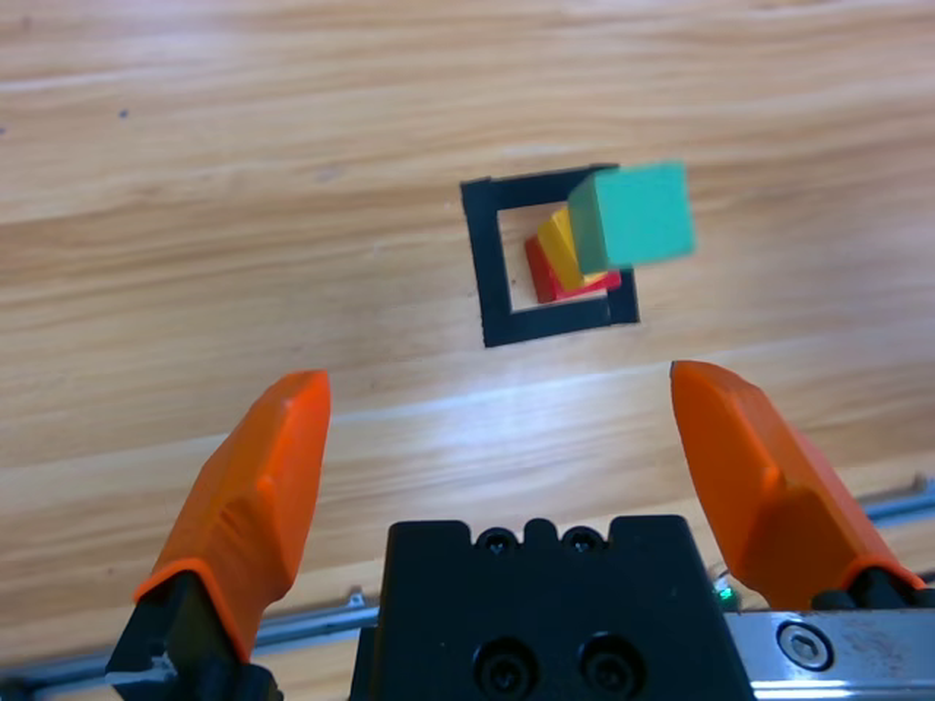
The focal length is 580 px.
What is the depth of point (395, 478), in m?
0.353
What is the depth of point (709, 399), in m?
0.116
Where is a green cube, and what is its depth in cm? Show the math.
Pixel: (631, 215)
Opposite edges: (571, 225), (688, 208)
Apparent span = sqrt((688 - 571)^2 + (225 - 208)^2) = 118 px
Real span: about 5.2 cm
Depth = focal length * real span / apparent span = 580 * 5.2 / 118 = 25.6 cm
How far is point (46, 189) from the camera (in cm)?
32.6
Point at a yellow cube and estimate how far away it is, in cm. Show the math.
Pixel: (557, 240)
Opposite edges: (549, 221), (587, 285)
Apparent span = sqrt((587 - 549)^2 + (285 - 221)^2) = 74 px
Real span: about 3.9 cm
Depth = focal length * real span / apparent span = 580 * 3.9 / 74 = 30.6 cm
